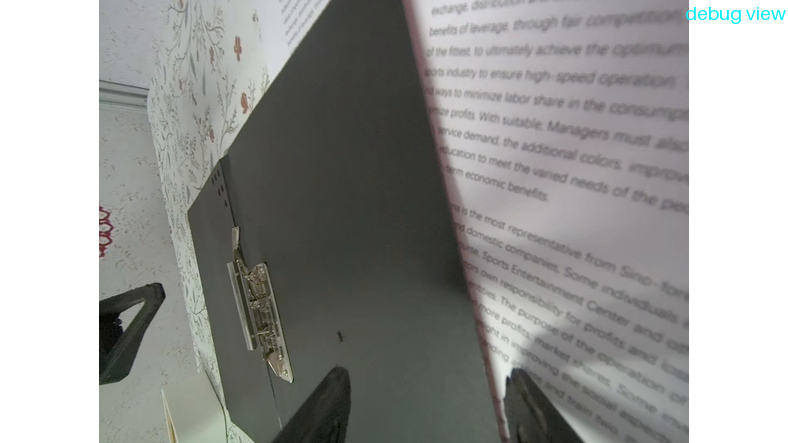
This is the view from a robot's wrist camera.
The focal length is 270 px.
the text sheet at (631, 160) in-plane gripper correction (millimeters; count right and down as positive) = [+55, -70]
